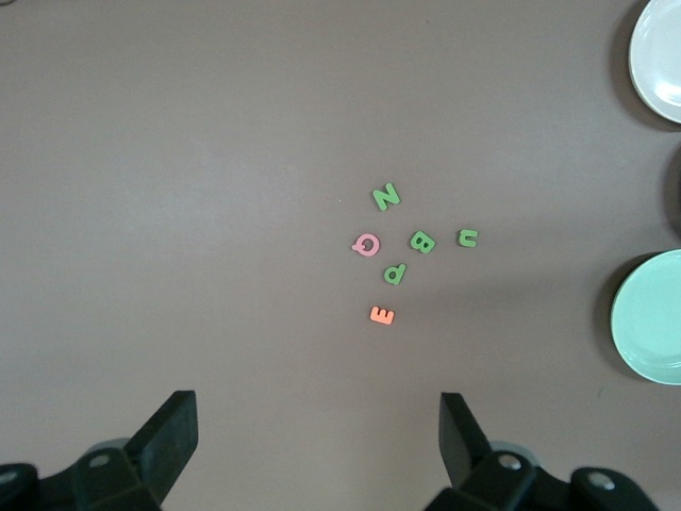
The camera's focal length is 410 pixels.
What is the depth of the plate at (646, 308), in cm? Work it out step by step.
True size ≈ 16.9 cm
Edges: (645, 262), (645, 377)
Size in the image = 377 - 262 = 115 px
Distance = focal length × true size / size in the image = 410 × 16.9 / 115 = 60.3 cm
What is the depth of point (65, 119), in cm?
59.5
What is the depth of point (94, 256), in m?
0.616
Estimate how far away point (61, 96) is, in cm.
59.1
